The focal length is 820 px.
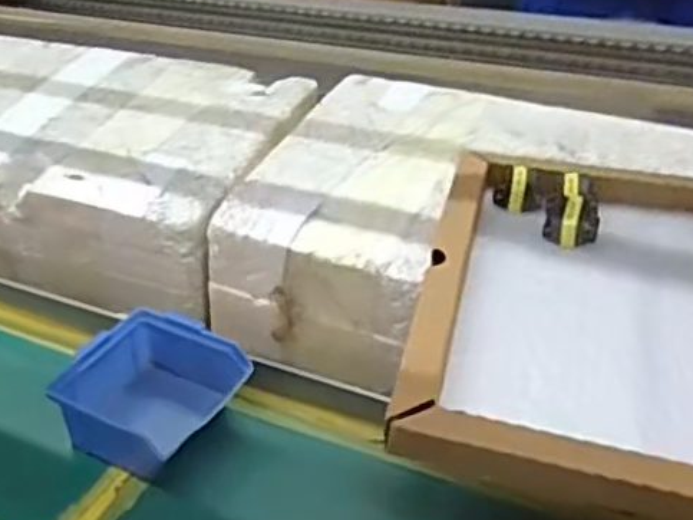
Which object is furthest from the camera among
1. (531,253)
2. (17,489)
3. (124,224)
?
(124,224)

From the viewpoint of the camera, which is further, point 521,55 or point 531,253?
point 521,55

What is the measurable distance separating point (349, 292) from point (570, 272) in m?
0.144

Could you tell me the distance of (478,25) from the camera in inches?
47.87

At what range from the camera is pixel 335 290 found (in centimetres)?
60.4

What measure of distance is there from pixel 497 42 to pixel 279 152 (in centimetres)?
60.7

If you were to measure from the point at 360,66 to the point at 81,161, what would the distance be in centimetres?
62.3

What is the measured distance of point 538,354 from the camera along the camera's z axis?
500 millimetres

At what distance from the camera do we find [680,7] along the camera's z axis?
4.980 feet

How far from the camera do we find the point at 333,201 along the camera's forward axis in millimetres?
643

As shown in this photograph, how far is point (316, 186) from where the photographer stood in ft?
2.177

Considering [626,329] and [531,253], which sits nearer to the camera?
[626,329]

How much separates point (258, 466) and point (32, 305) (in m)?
0.244

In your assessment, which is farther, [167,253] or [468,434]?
[167,253]

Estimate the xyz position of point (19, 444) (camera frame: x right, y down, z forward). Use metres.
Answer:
(-0.219, 0.124, 0.519)

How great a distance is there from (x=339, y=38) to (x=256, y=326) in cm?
74.5

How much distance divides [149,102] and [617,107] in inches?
21.92

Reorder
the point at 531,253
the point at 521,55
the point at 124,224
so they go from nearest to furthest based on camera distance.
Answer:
1. the point at 531,253
2. the point at 124,224
3. the point at 521,55

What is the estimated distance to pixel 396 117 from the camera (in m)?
0.762

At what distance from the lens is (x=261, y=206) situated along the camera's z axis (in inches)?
25.08

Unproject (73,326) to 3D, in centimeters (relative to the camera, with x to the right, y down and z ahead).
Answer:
(-21.8, 5.3, 62.8)

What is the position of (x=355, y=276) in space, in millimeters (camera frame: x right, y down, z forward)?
(3, 12, 592)

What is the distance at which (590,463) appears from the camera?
41.5cm
